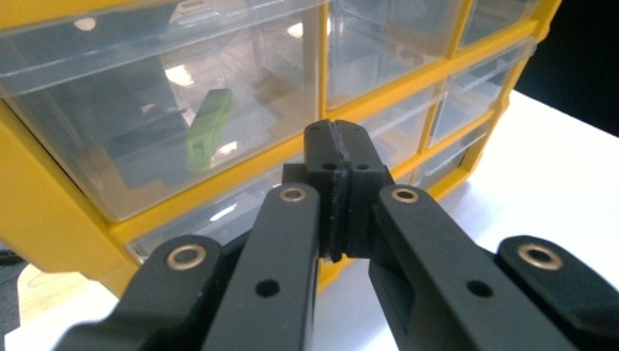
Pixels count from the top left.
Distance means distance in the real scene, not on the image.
Pixel (354, 138) and pixel (408, 28) sit about 111 mm from each other.
Measured from the camera, pixel (178, 163) is 137 mm away.
Looking through the camera, pixel (354, 138) is about 118 mm away.
Pixel (408, 28) lies at roughly 188 mm from the camera.
Measured from the camera, the closer of pixel (400, 230) and pixel (151, 161) is pixel (400, 230).
As far as I can tell, pixel (237, 206) is 175 mm from the camera.
Between pixel (151, 161) and pixel (237, 206), the distance is 57 mm.
